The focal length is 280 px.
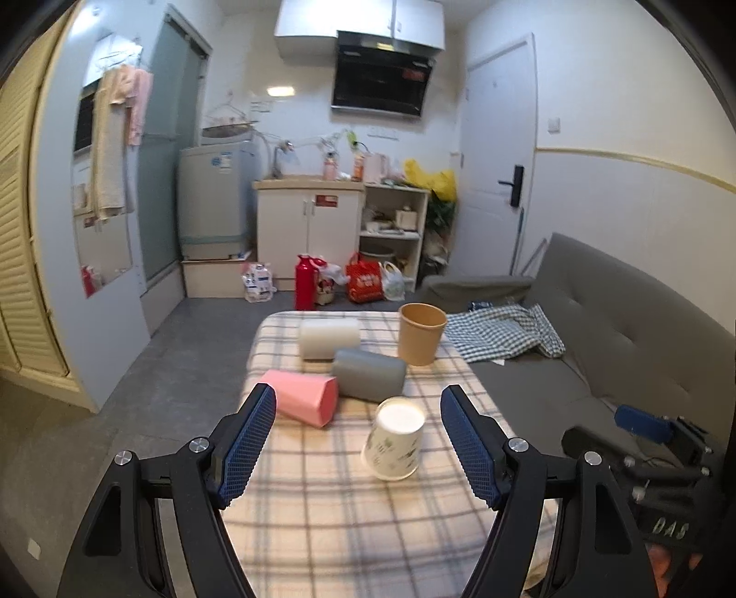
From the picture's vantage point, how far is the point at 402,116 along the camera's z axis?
6.146 ft

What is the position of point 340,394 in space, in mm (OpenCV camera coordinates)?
(-27, 122, 421)

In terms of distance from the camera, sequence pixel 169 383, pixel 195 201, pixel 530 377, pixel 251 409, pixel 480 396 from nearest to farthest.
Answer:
1. pixel 251 409
2. pixel 480 396
3. pixel 530 377
4. pixel 169 383
5. pixel 195 201

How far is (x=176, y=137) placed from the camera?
4.434 feet

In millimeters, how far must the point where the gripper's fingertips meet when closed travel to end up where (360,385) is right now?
266

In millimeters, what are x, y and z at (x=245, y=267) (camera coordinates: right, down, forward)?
(-768, -323, 1818)

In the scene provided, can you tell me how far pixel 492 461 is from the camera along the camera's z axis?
0.229ft

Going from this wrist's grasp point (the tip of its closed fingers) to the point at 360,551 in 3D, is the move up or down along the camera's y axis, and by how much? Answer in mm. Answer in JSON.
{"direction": "down", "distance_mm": 199}

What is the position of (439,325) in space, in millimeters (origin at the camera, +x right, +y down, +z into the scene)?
(137, 18, 463)

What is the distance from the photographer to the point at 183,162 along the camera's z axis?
140.8 cm

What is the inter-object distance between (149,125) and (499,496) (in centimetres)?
189.6

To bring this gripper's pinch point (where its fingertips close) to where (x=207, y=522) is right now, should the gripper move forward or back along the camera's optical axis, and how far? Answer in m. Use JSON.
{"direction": "back", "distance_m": 0.084}

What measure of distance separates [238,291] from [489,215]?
1.805 meters

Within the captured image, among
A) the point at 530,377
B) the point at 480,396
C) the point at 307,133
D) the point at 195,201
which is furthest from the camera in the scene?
the point at 307,133

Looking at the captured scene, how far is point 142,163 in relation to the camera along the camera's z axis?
1060 mm

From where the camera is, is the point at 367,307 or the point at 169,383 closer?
the point at 169,383

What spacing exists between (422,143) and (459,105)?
53.2cm

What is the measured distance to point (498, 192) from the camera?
1.526 metres

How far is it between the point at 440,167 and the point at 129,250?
2.343 meters

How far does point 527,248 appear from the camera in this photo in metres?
1.306

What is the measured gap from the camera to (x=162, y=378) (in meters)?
1.073

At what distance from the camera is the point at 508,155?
1.353 metres

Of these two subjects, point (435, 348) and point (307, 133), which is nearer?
point (435, 348)

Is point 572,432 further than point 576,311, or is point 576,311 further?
point 576,311

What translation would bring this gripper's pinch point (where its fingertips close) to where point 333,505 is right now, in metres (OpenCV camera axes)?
(-0.026, 0.172, 0.127)

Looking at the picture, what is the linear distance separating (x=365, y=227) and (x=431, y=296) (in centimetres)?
110.1

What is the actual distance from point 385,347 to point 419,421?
0.904 ft
